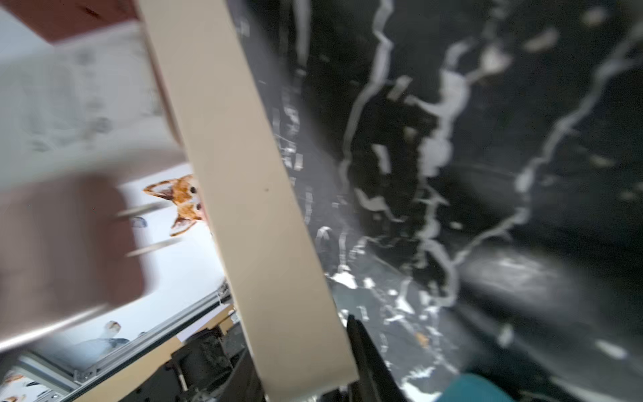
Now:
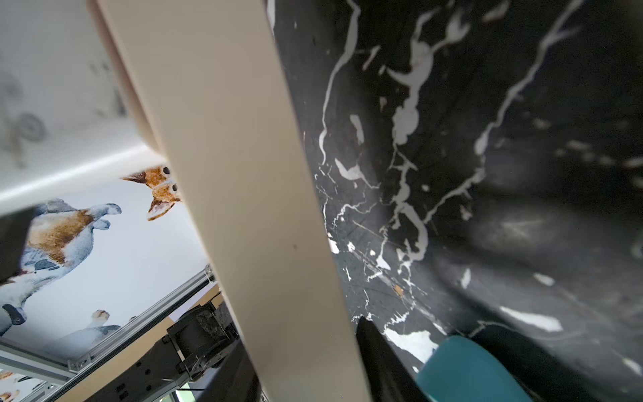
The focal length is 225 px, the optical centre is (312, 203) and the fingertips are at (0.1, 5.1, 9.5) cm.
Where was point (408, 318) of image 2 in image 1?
[433, 374]
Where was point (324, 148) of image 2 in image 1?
[345, 176]
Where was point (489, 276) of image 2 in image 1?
[537, 337]
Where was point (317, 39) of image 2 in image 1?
[340, 69]
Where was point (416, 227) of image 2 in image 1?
[445, 268]
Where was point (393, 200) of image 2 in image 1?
[417, 236]
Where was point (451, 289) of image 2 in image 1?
[486, 346]
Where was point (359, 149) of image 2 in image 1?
[382, 179]
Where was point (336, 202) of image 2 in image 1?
[355, 233]
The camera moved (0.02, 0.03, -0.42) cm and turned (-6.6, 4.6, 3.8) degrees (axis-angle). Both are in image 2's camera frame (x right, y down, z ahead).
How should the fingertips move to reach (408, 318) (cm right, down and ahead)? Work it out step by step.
Same point in image 1: (433, 374)
Lens distortion: small
Corrected for the turn = (433, 374) rotated by (6.6, -4.6, -3.8) degrees = (412, 324)
Shift in y = 324 − 318 = 6 px, too small to triangulate
Estimated depth ≈ 12.8 cm
Right of the camera ≈ 5.5 cm
Down from the camera ≈ 6.1 cm
From the fingertips = (right, down, depth) − fingertips = (5.5, 6.1, 12.8) − (0.1, 5.1, 9.5) = (5.4, 1.0, 3.3) cm
Would the fingertips close on that exact spot? no
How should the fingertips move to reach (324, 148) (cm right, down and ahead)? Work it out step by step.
Same point in image 1: (345, 176)
Lens distortion: small
Corrected for the turn = (345, 176) rotated by (6.6, -4.6, -3.8) degrees = (324, 148)
Shift in x = 324 − 324 = 0 px, too small to triangulate
Estimated depth ≈ 11.1 cm
Right of the camera = (x − centre x) × depth ÷ focal length = (324 − 312) × 11.1 ÷ 225 = 0.6 cm
Down from the camera = (y − centre y) × depth ÷ focal length = (148 − 203) × 11.1 ÷ 225 = -2.7 cm
From the fingertips = (right, down, depth) − fingertips = (0.6, -2.7, 11.1) − (0.1, 5.1, 9.5) = (0.5, -7.8, 1.6) cm
Would the fingertips close on that exact spot? no
